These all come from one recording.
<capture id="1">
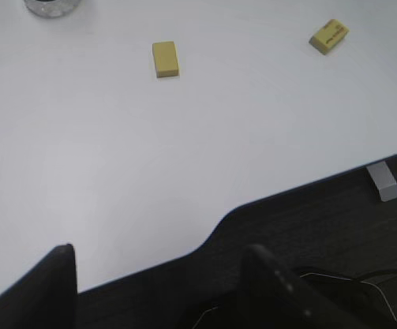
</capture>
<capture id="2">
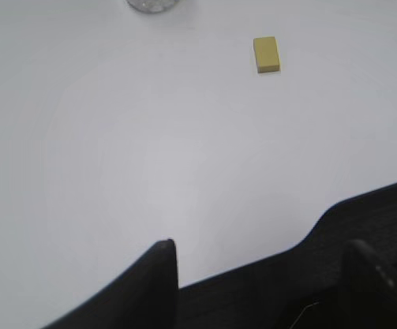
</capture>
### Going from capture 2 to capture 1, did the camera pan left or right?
right

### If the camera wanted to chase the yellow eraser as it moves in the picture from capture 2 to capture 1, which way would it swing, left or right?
left

